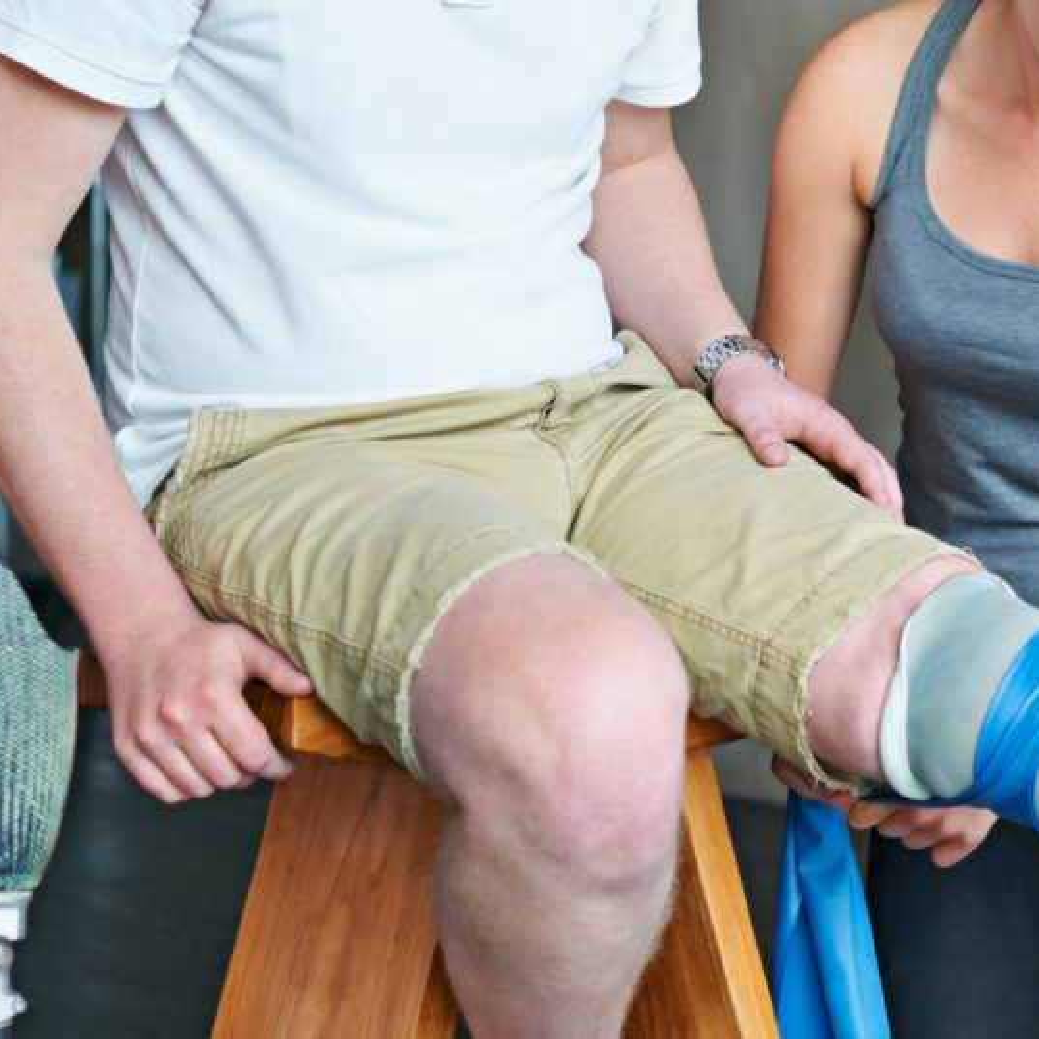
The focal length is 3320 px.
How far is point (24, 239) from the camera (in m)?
1.82
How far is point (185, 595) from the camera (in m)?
1.83
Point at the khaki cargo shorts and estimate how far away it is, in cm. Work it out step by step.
Position in the image: (512, 495)
Opposite edges: (154, 512), (945, 547)
Apparent size = √((945 − 154)² + (547 − 512)²) = 792 px
Real size ≈ 44.0 cm
Distance = focal length × real size / apparent size = 3320 × 44.0 / 792 = 184.4 cm
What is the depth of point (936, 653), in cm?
171.6
